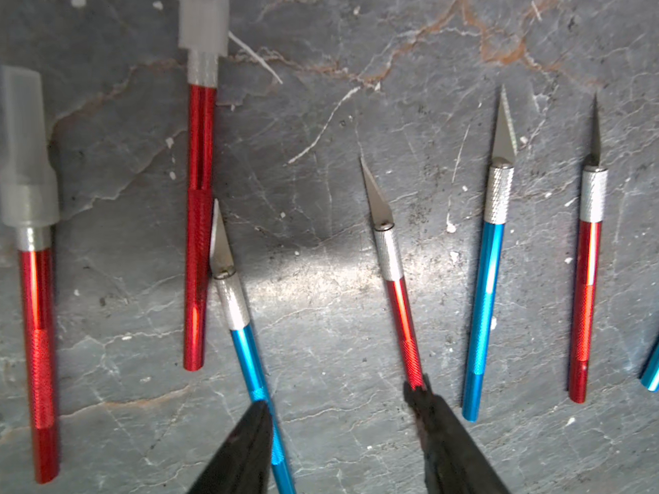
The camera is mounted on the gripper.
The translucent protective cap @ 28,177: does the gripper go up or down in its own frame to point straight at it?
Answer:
Up
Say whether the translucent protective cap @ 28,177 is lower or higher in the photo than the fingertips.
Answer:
Higher
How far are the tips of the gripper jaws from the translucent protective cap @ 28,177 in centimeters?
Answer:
About 11 cm
